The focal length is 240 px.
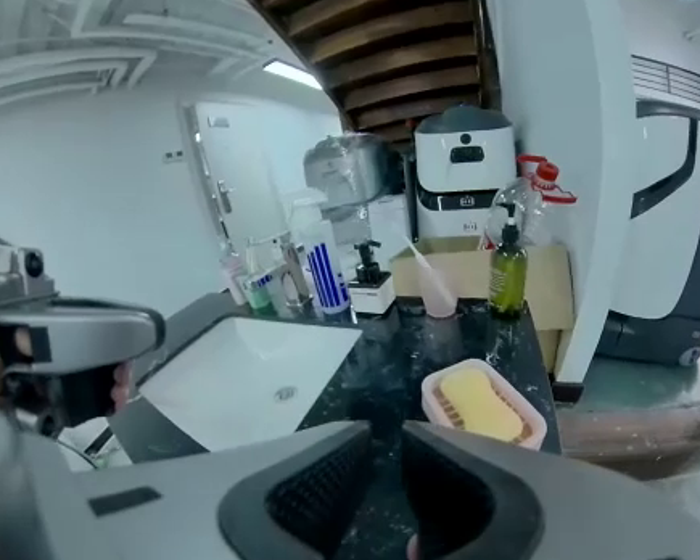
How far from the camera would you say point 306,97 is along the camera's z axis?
11.459ft

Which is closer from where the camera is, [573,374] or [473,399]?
[473,399]

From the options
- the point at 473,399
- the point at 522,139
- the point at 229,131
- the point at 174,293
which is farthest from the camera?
the point at 229,131

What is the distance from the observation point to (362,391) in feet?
0.97

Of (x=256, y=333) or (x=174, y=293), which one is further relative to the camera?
(x=174, y=293)

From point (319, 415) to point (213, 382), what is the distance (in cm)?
40.1

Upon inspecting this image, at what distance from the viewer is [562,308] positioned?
21.56 inches

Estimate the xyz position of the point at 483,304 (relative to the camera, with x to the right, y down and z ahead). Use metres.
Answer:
(0.249, 0.044, 0.408)

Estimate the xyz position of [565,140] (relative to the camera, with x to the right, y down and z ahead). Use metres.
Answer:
(0.642, -0.460, 0.523)

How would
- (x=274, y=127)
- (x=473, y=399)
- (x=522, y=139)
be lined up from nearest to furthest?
(x=473, y=399) < (x=522, y=139) < (x=274, y=127)

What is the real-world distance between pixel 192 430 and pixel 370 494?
1.469 ft

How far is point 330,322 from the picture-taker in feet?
1.61

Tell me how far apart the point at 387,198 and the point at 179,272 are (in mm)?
2088

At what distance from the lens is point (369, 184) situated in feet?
4.81

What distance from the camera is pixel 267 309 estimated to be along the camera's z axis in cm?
61.9

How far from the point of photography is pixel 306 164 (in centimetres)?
155.2

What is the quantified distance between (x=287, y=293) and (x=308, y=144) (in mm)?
3776

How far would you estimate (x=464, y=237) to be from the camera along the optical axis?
1.19 m

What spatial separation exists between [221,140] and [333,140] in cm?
176.6

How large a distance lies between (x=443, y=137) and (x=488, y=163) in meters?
0.26

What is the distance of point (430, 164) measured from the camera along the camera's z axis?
1175mm

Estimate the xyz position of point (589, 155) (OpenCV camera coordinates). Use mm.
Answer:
(584, -341, 401)
